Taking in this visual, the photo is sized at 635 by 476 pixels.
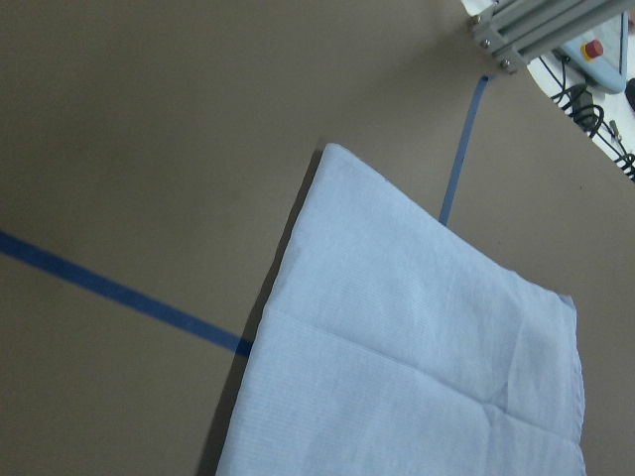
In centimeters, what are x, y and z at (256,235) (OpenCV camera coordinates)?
(-4.0, -0.3, 30.3)

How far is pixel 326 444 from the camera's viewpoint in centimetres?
30.2

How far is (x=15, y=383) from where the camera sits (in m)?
0.222

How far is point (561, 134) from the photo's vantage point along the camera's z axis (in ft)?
1.725

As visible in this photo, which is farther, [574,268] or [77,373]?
[574,268]

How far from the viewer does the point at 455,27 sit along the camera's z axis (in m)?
0.457

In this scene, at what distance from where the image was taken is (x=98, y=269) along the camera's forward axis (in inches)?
9.85

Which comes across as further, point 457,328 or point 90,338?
point 457,328

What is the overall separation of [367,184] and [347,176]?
1.9cm

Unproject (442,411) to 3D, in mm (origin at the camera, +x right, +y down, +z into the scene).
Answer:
(97, 133, 359)

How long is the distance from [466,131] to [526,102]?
4.56 inches

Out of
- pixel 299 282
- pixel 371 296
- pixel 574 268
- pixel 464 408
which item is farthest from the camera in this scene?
pixel 574 268

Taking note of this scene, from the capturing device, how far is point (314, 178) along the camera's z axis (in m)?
0.330

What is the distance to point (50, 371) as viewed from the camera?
0.756 feet

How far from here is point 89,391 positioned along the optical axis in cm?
23.8

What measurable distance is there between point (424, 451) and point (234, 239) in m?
0.212

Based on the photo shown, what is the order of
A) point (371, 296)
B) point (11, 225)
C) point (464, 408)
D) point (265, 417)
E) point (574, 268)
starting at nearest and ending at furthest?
point (11, 225)
point (265, 417)
point (371, 296)
point (464, 408)
point (574, 268)

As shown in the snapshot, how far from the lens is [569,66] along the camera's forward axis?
0.766 metres

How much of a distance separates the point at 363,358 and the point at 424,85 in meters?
0.248

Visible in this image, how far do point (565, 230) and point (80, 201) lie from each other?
465 millimetres

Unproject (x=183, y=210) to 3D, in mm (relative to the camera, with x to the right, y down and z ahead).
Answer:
(-82, -18, 280)

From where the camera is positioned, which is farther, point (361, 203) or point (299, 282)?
point (361, 203)

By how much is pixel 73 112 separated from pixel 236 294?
0.139 m
